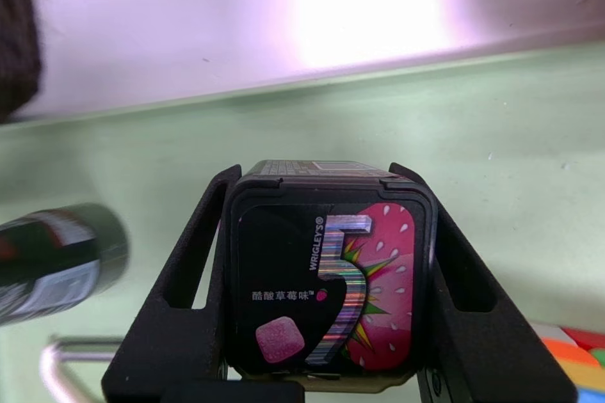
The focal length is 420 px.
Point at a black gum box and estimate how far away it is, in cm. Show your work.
Pixel: (328, 222)
Edge pixels: (226, 266), (426, 284)
Apparent size = √((426 − 226)² + (284 − 266)²) = 201 px
True size ≈ 4.4 cm
Distance from the camera = focal length × true size ÷ apparent size = 420 × 4.4 ÷ 201 = 9.2 cm
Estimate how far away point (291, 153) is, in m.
0.194
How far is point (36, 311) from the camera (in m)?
0.168
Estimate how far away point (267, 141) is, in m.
0.195
